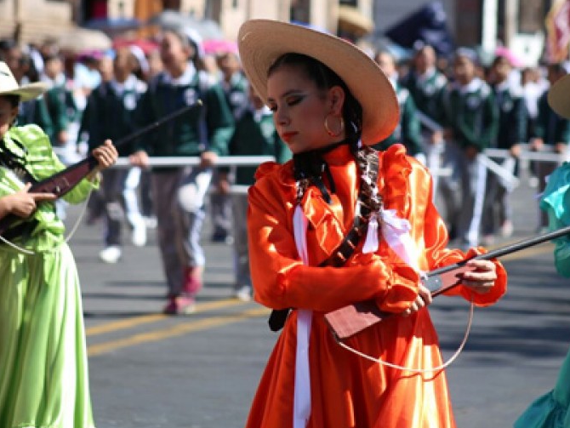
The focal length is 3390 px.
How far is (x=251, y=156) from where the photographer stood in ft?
92.0

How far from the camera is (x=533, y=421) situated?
13446 millimetres

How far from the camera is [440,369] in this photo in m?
9.74

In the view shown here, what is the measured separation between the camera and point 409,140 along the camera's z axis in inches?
1232

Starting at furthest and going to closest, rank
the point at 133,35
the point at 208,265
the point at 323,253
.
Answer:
the point at 133,35
the point at 208,265
the point at 323,253

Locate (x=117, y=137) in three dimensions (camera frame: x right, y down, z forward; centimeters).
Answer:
(-156, -72, 3174)

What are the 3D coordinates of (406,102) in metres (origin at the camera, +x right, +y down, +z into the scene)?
(1.13, -1.04, 31.60)

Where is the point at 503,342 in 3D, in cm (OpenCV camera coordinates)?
(138, 81, 2144)

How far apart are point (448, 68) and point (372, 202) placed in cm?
5170

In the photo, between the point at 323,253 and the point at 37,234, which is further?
the point at 37,234

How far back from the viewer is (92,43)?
210ft

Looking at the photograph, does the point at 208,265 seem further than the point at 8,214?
Yes

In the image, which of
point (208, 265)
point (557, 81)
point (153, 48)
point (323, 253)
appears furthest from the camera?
point (153, 48)

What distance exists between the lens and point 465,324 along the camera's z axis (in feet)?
75.4

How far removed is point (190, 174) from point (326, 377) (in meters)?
15.3

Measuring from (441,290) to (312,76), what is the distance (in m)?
0.79

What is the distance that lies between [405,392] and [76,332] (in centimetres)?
444

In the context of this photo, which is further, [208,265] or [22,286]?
[208,265]

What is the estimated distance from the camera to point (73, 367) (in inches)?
536

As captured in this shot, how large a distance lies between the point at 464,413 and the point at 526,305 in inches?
346

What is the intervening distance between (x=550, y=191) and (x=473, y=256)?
2947 mm

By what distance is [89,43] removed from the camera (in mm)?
63966

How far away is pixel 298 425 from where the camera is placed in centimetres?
960
